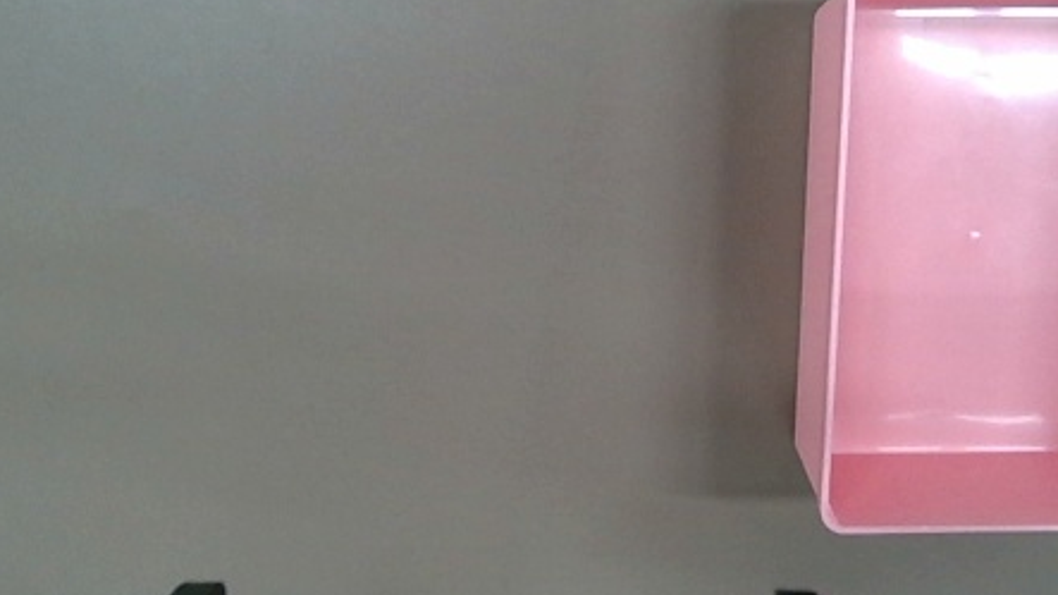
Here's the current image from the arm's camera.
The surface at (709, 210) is 0.0 inches above the work surface.
